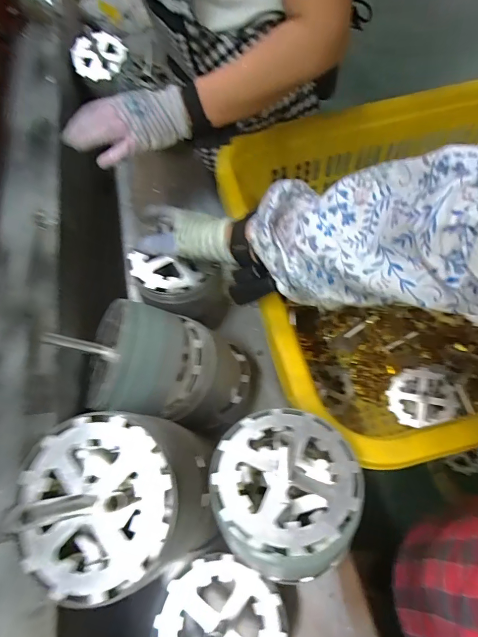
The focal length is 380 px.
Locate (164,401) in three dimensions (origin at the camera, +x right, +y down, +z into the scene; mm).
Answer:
(-84, 94, 431)

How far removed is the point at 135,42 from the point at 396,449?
1464mm

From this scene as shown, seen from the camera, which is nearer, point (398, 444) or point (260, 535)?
point (260, 535)

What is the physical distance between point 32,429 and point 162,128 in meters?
0.410

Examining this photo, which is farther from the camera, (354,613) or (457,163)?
(354,613)

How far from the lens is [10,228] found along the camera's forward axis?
536mm

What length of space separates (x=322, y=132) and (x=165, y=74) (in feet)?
1.363

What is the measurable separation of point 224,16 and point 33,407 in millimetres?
610

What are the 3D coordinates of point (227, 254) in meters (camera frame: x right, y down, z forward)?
(-0.013, -0.076, 0.450)

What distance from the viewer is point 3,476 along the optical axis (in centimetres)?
36.2

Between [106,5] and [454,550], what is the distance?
1.628 m

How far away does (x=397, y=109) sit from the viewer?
0.701m

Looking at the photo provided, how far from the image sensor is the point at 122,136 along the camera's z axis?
498mm

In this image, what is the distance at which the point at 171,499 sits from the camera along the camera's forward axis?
276 millimetres

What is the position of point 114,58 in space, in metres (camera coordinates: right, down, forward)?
(-0.297, -0.621, 0.905)

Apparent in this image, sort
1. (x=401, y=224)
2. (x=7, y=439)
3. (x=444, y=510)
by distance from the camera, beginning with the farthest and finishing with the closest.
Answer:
(x=444, y=510)
(x=7, y=439)
(x=401, y=224)

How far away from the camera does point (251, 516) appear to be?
12.40 inches

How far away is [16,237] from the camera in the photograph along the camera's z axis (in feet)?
1.723

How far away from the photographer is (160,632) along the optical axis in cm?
37.9

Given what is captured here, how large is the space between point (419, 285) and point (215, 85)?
0.401 metres

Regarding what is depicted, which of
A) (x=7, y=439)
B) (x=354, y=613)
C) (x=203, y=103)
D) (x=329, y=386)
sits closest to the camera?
(x=7, y=439)

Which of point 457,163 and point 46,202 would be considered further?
point 46,202

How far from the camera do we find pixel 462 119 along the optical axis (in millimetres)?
728
